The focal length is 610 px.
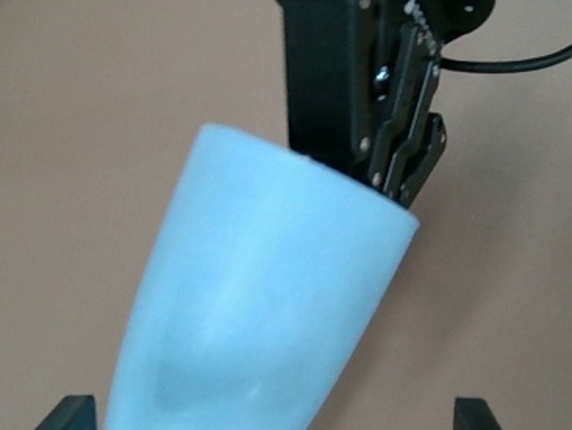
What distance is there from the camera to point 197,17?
1.933ft

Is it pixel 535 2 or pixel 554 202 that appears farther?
pixel 535 2

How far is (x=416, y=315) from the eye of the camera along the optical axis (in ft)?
1.506

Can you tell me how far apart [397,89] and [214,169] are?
7.9cm

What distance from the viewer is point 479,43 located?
20.36 inches

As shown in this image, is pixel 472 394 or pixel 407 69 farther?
pixel 472 394

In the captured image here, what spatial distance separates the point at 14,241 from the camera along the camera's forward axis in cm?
53.0

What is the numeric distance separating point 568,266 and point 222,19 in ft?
1.261

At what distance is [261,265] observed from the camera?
204mm

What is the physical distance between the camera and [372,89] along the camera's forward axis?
0.231 meters

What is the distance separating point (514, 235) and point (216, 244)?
0.332 meters

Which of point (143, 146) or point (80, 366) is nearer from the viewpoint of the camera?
point (80, 366)

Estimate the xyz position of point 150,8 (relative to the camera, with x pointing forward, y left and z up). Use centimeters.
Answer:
(59.3, 13.2, 20.2)

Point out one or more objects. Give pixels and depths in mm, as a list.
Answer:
- cup (252, 324): 206 mm

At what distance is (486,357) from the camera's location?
0.446 meters

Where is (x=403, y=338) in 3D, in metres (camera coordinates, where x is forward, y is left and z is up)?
(0.454, -0.089, -0.093)

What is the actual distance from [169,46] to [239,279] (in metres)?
0.429

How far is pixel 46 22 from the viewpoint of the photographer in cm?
59.2
